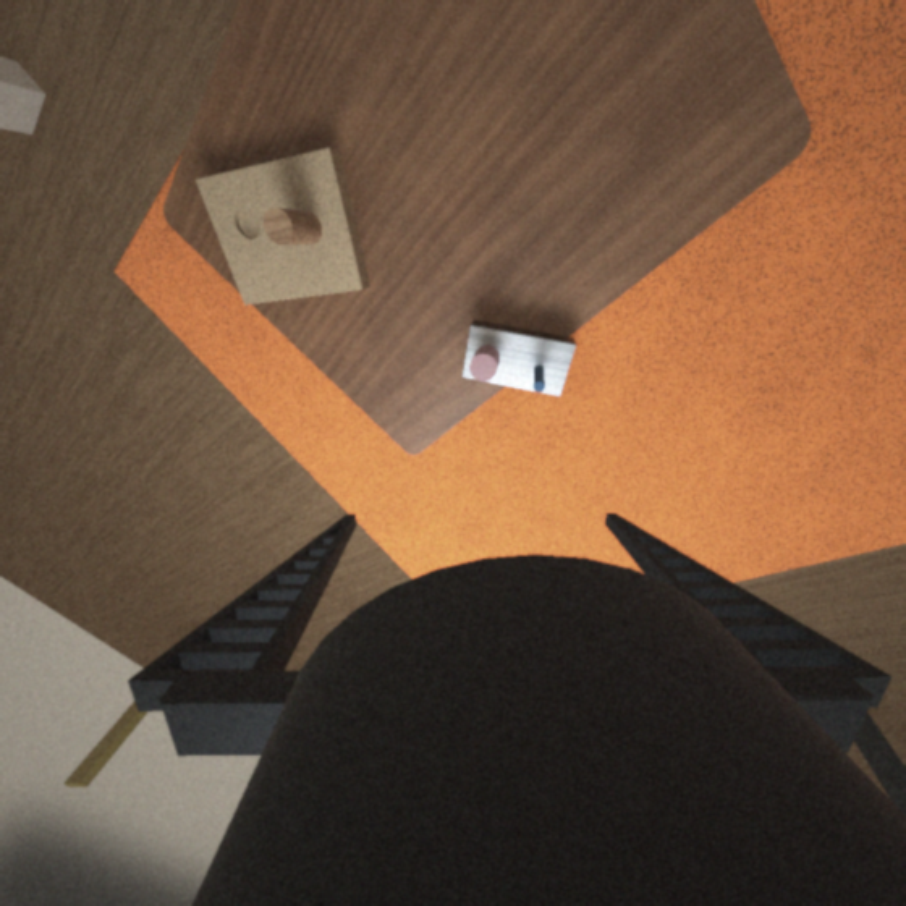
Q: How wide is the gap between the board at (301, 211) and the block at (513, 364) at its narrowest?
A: About 0.094 m
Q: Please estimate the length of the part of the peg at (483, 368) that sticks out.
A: About 0.025 m
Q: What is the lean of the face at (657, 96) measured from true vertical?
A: About 90 degrees
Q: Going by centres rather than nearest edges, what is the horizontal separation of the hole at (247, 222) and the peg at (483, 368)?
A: About 0.218 m
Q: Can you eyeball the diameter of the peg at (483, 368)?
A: About 0.022 m
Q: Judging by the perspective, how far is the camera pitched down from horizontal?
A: About 57 degrees
